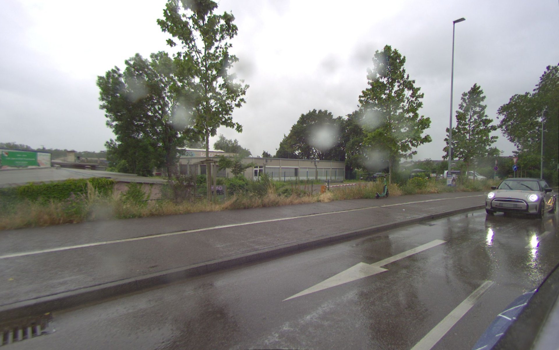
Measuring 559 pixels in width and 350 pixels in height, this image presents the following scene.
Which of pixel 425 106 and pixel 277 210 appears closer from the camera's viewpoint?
pixel 277 210

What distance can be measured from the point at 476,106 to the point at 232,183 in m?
21.7

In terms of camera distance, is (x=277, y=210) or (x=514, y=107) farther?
(x=514, y=107)

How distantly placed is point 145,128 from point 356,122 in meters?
43.5

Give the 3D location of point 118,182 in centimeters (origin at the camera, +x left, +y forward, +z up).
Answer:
(966, 1772, -64)

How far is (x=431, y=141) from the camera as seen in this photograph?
1757 centimetres

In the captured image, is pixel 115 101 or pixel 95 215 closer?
pixel 95 215

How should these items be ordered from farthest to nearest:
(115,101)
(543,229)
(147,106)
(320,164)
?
(320,164) > (147,106) > (115,101) > (543,229)

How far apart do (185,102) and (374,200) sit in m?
9.06

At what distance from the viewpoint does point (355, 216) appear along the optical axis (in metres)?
9.04

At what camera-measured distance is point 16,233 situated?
221 inches

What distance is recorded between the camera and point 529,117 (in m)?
43.7

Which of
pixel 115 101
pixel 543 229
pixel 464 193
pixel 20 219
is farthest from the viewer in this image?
pixel 115 101

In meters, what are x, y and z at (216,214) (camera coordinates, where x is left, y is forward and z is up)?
(1.69, 8.27, -1.18)

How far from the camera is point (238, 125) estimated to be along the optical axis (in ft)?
35.7

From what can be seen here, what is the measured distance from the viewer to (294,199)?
11.4 meters

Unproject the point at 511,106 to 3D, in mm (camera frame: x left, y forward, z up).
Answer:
(-37002, 45449, 9930)

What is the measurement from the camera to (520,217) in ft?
34.1

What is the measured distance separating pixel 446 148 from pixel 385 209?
63.4 feet

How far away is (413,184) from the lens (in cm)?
1816

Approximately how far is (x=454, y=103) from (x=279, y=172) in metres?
33.0

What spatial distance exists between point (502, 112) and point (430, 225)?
55953 mm

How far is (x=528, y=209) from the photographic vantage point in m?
10.3
